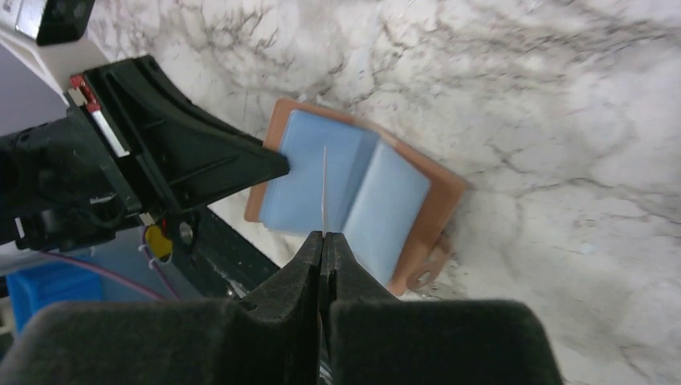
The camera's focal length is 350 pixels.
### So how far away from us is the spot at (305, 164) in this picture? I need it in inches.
9.9 inches.

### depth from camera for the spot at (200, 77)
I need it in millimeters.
382 millimeters.

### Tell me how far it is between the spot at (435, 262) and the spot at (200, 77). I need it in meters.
0.316 meters.

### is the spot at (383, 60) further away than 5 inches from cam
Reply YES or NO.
YES.

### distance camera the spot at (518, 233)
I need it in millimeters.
215 millimeters.

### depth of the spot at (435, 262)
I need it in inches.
9.9 inches.

